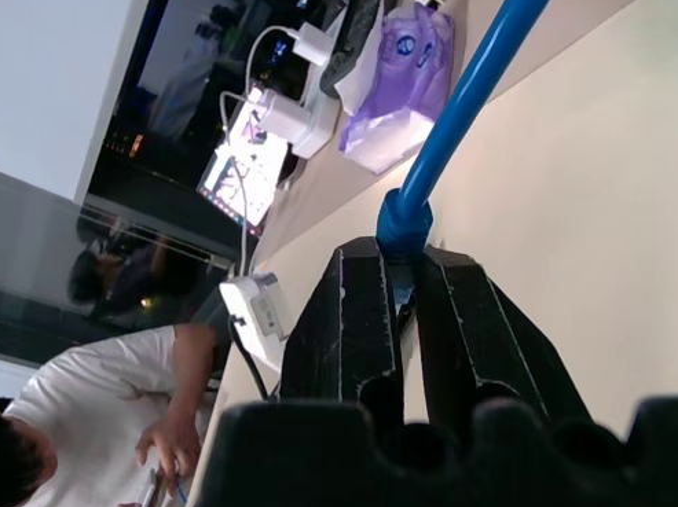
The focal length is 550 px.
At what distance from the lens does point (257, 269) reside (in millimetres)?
739

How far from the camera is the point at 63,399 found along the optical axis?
970 mm

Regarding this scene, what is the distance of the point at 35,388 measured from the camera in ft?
3.22

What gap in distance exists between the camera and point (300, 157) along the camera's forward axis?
701 mm

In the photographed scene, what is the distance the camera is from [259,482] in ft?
0.17

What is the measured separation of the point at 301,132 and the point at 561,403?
60.4 centimetres

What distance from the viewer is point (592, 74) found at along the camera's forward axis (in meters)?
0.28

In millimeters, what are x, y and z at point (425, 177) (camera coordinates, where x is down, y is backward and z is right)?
(-12, -84, 13)

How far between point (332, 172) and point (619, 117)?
1.220ft

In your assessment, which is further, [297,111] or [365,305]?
[297,111]

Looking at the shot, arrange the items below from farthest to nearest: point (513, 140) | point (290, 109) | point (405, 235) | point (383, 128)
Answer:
point (290, 109), point (383, 128), point (513, 140), point (405, 235)

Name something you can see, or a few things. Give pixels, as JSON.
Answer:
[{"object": "cable", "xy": [484, 79]}]

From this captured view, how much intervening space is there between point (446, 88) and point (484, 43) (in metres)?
0.35

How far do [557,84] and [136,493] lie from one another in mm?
968

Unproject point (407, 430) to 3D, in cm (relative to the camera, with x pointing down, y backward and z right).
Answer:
(2.0, -6.2, 0.8)

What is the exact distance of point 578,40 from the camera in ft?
0.97

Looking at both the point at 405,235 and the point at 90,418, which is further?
the point at 90,418

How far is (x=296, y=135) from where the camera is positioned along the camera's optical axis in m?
0.65
